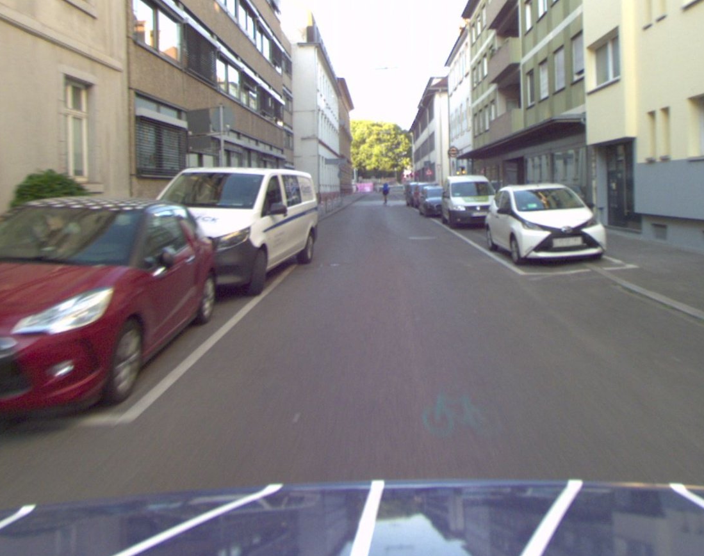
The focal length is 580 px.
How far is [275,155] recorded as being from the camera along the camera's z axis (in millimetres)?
29419

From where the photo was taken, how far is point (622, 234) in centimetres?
1418

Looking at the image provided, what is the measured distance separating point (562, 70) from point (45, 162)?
613 inches

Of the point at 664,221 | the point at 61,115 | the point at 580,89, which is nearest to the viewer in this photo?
the point at 61,115

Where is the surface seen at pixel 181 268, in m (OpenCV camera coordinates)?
(-1.71, -0.13, 6.04)

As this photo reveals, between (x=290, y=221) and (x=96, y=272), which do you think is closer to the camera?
(x=96, y=272)

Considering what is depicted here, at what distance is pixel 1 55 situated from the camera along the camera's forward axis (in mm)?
8416

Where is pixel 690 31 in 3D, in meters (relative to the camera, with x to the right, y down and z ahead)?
(6.32, -4.56, 10.00)

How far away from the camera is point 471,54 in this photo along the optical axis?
117 feet

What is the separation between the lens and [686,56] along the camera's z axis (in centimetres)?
1024

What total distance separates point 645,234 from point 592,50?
209 inches

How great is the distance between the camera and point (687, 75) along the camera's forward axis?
10.3m

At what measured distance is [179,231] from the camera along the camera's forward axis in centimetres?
625

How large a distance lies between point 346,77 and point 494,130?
53.4 metres

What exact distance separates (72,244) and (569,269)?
27.2 feet

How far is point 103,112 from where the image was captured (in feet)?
37.9

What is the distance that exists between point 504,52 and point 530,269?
55.4 feet

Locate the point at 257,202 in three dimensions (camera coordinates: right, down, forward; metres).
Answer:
(-1.41, -1.18, 8.85)

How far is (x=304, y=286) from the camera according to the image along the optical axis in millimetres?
9950

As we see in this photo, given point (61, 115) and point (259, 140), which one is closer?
point (61, 115)

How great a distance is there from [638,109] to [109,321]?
1227 centimetres

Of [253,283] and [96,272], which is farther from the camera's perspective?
[253,283]

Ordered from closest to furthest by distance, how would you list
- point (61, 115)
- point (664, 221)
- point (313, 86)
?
point (61, 115), point (664, 221), point (313, 86)
